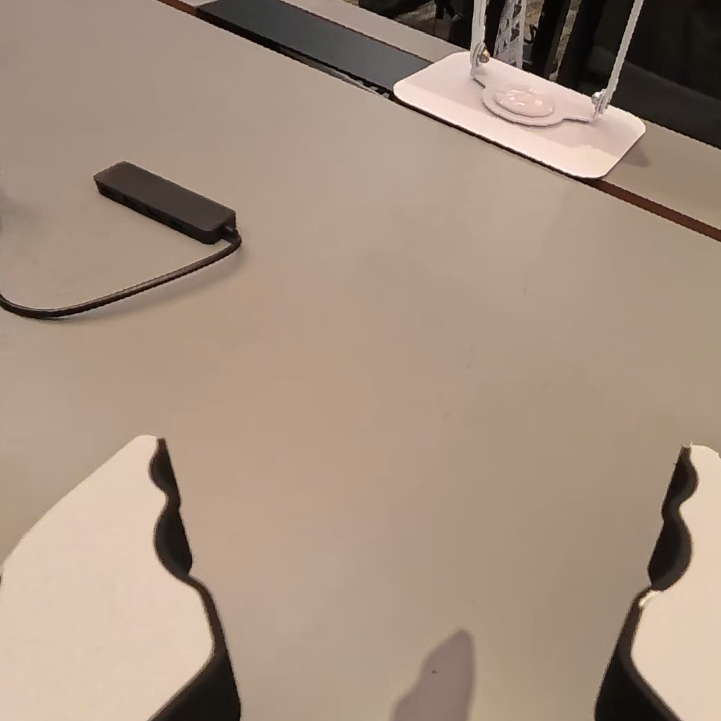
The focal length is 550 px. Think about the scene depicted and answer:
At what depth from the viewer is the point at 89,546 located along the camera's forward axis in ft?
0.289

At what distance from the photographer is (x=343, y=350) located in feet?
1.139

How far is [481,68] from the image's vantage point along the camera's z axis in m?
0.648

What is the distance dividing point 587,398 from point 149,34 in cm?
56.4

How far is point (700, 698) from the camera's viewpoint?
0.056m

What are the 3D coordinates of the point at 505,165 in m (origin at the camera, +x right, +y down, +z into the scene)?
(0.133, -0.165, 0.524)

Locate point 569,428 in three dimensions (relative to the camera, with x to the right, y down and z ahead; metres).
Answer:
(0.123, 0.041, 0.311)

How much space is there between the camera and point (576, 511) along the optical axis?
271 millimetres

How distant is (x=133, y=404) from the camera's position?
1.010 ft

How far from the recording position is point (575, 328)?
375mm

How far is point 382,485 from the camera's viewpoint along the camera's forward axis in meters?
0.278

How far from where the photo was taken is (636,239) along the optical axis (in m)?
0.456

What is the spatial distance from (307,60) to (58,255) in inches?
14.79

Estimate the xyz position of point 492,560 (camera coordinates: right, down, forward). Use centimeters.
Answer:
(6.4, 9.8, 25.0)
